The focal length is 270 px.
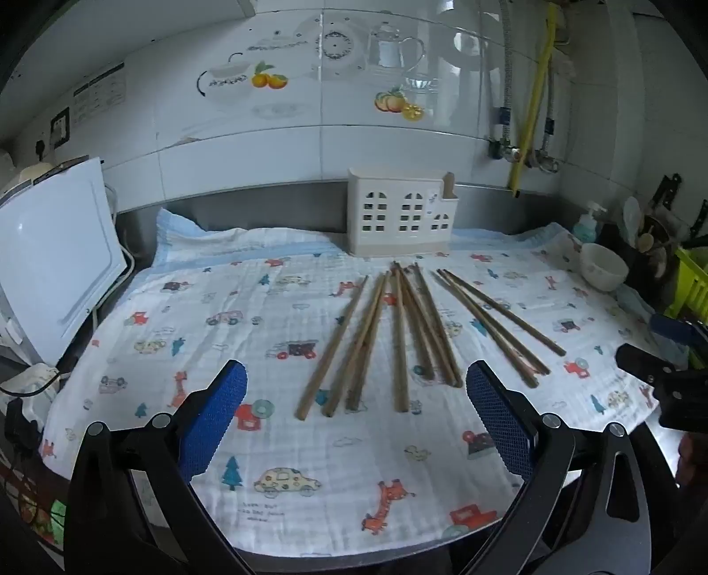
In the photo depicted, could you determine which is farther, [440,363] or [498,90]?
[498,90]

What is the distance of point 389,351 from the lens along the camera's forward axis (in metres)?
0.292

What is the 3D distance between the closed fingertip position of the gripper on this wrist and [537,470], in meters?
0.098

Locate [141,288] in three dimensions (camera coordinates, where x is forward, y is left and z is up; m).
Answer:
(0.365, 0.371, -0.005)

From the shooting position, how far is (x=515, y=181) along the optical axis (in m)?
0.537

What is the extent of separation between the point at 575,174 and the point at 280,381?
817mm

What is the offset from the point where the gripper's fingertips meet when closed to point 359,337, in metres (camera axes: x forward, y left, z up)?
(0.173, -0.004, -0.023)

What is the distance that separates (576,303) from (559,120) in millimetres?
501

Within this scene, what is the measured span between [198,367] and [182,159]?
399 mm

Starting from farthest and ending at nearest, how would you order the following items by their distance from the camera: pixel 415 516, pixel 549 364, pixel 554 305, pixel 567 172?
pixel 567 172, pixel 554 305, pixel 549 364, pixel 415 516

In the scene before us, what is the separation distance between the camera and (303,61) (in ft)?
1.164

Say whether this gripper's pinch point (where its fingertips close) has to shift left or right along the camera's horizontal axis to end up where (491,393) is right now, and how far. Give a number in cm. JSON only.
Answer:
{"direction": "right", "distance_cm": 4.9}

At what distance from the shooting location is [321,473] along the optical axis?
0.177m

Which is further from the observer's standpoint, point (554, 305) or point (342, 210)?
point (342, 210)

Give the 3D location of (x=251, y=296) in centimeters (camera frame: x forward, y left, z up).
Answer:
(36.5, 14.8, -1.4)

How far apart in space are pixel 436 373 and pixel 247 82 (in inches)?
21.21

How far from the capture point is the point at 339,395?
24.3 cm

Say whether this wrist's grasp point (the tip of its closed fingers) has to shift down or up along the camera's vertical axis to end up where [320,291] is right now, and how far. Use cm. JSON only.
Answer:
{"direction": "up", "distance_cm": 2.7}

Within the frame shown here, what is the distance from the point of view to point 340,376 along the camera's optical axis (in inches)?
10.28

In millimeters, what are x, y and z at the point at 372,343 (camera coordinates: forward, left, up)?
(299, -18, -63)

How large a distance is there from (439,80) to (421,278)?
40.0 cm

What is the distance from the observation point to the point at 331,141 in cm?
45.4

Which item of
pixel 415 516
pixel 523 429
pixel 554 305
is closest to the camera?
pixel 523 429

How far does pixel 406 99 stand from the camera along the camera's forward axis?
1.398ft

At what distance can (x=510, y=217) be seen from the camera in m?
0.582

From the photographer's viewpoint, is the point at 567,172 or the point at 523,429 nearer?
the point at 523,429

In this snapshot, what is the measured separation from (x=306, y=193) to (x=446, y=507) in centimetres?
50.4
